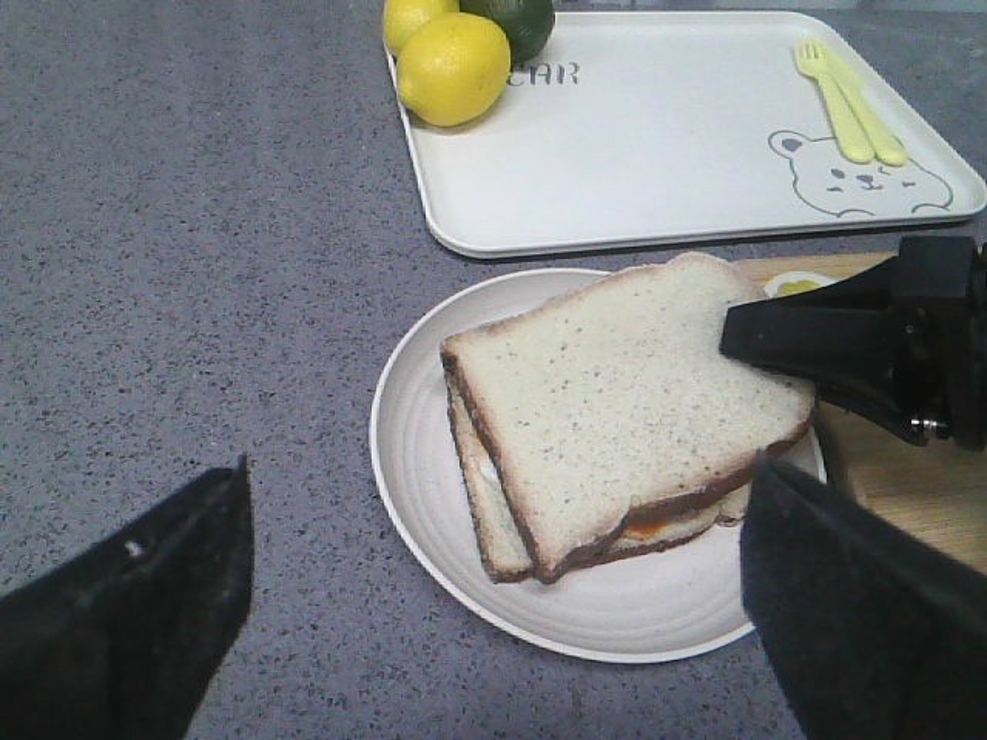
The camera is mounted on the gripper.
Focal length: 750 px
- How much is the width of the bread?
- About 130 mm across.
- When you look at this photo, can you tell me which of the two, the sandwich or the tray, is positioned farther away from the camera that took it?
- I think the tray.
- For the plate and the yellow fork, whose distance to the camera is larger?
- The yellow fork is further.
